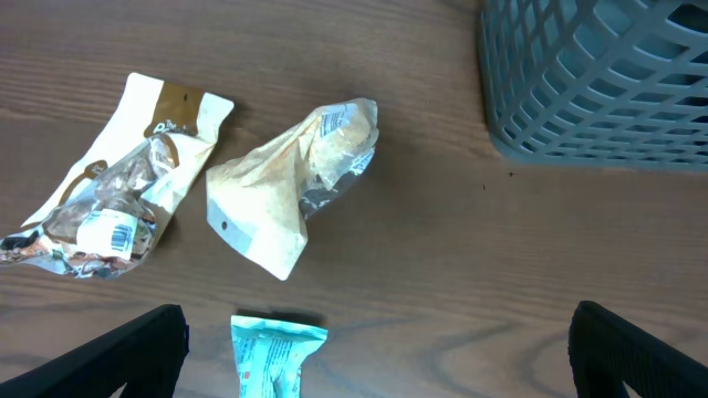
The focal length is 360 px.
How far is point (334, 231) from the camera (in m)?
0.37
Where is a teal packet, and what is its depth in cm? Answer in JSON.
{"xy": [273, 343], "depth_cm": 29.2}
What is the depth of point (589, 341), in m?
0.08
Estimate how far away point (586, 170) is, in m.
0.42
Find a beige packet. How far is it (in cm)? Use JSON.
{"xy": [90, 237], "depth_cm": 29.4}
